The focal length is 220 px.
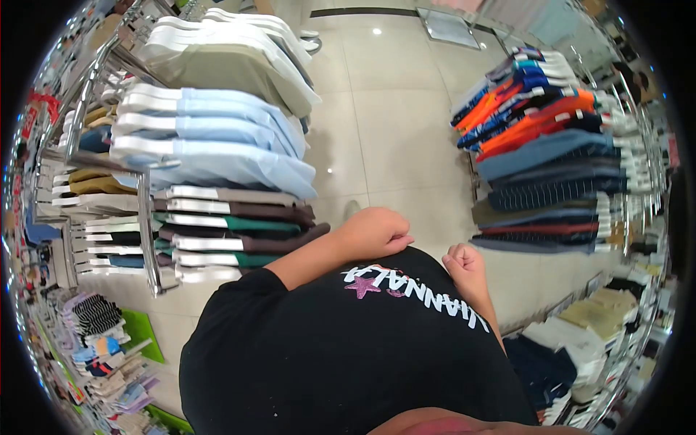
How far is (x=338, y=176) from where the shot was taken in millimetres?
1528

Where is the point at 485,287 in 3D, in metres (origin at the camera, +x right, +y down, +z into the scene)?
(0.259, 0.117, 0.342)

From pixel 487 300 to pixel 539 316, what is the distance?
8.434 ft

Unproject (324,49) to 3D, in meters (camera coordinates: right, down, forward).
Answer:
(-0.187, -1.602, 1.592)

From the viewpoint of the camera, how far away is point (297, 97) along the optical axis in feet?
1.625

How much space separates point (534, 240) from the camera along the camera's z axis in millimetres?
675

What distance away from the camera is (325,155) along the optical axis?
1.551m

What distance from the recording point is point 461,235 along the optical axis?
149.8 cm

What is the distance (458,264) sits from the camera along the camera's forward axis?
1.150ft

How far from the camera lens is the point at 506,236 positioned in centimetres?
85.2

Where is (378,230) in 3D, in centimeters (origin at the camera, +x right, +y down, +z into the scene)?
(5.2, 1.0, 34.4)

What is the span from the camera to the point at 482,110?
94.7 cm

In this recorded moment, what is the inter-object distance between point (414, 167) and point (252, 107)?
1.354 metres

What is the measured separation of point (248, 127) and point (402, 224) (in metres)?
0.308

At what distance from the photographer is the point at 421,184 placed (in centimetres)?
152.3

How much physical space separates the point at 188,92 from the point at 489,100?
48.86 inches
